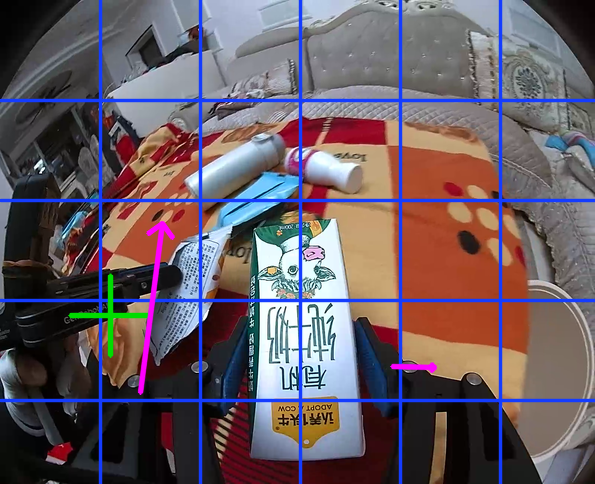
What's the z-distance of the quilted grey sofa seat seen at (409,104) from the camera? roughly 30.0 inches
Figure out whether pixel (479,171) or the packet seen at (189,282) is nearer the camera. the packet seen at (189,282)
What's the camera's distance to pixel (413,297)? roughly 7.1 inches
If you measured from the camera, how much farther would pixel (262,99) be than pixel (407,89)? roughly 13.7 inches
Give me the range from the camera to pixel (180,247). roughly 7.0 inches
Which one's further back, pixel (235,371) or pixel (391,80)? pixel (391,80)
